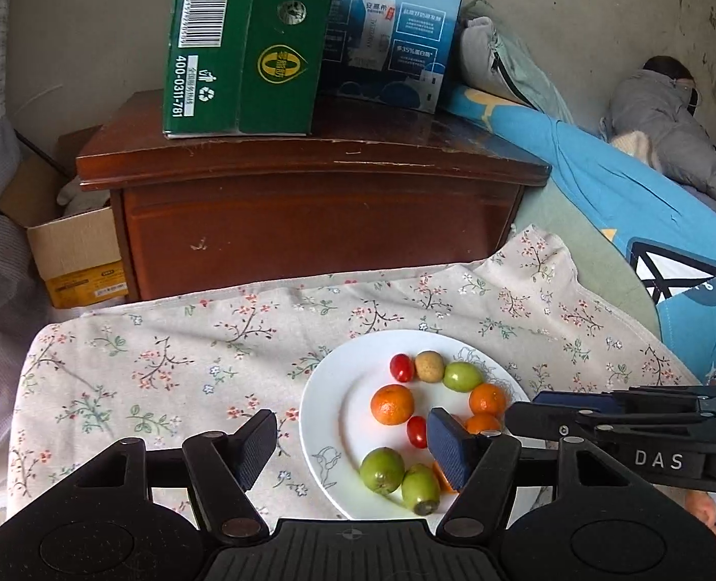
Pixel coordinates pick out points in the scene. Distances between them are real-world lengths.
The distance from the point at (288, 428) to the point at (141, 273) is 19.4 centimetres.
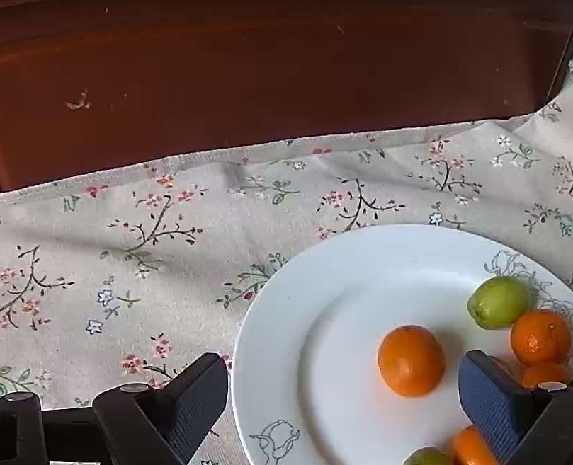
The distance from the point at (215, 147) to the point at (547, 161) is 25.9 centimetres.
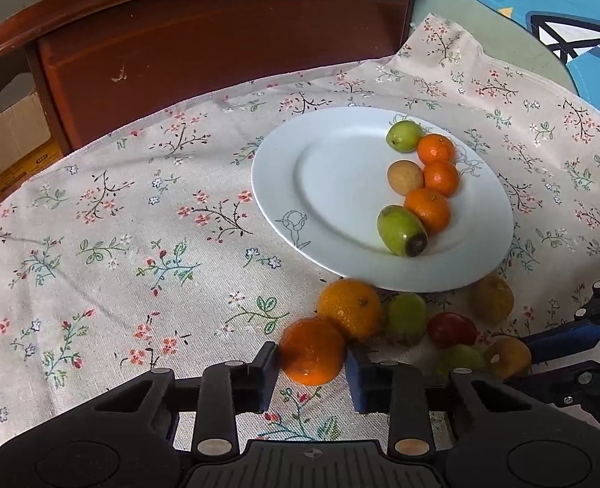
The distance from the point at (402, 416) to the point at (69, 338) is 19.3 centimetres.
